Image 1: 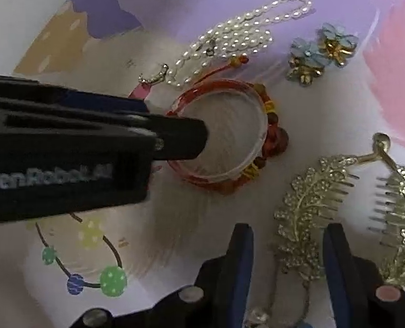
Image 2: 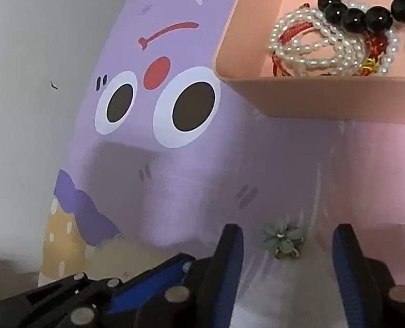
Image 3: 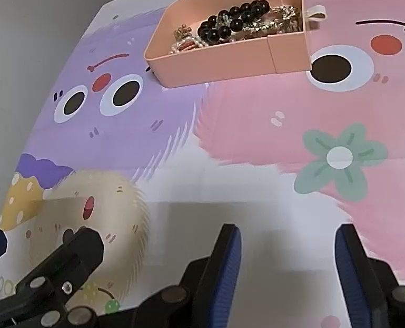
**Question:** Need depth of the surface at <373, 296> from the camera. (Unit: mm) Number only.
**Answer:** 71

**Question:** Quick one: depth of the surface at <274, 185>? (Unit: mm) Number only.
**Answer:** 248

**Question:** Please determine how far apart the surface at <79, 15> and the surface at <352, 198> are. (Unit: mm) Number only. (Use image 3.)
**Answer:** 1266

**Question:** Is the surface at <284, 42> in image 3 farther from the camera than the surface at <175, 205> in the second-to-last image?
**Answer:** Yes.

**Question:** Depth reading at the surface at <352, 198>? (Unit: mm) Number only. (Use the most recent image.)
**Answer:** 217

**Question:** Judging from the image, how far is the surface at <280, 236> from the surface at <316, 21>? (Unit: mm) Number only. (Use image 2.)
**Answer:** 128

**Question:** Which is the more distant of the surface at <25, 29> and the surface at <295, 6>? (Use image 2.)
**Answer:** surface at <25, 29>

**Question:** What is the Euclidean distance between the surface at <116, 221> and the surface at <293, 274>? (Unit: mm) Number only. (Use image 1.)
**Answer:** 97

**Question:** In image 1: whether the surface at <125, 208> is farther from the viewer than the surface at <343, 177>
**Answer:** Yes.

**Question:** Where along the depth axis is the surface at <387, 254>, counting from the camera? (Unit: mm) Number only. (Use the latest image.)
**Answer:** 186

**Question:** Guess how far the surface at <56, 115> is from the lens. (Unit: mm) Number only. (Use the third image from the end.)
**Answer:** 82

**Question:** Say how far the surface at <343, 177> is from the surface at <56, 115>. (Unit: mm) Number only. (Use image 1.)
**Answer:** 117

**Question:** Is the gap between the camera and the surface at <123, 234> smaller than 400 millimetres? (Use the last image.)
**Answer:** Yes.

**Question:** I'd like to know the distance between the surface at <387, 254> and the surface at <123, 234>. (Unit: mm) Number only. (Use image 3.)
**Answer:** 219

